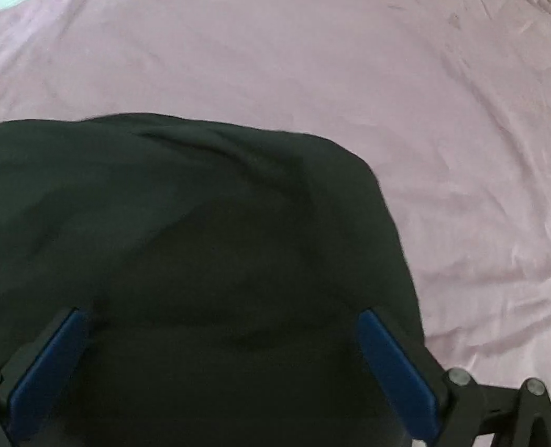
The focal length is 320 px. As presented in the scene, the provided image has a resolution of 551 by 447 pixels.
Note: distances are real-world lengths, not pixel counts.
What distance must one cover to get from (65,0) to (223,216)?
828mm

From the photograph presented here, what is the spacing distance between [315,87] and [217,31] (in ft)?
0.579

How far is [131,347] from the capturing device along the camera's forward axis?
113mm

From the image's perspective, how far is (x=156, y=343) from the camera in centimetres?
11.6

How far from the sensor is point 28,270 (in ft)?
0.386

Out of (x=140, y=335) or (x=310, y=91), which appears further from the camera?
(x=310, y=91)

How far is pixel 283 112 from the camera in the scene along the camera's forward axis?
0.885 feet

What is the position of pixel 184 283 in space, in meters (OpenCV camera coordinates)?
(-0.038, 0.026, 0.131)

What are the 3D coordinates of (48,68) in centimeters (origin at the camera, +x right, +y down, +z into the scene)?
(-33.0, -23.4, 34.9)

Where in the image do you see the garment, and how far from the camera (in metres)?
[123,238], 0.134 metres

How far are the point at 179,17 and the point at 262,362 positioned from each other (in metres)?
0.476

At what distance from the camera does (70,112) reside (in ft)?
0.968

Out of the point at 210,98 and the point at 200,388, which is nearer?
the point at 200,388

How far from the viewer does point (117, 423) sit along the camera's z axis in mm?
95

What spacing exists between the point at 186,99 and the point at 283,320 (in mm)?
242

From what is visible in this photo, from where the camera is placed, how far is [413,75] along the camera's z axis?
0.997 feet

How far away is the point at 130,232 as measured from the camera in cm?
13.6

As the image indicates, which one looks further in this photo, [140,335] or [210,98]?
[210,98]
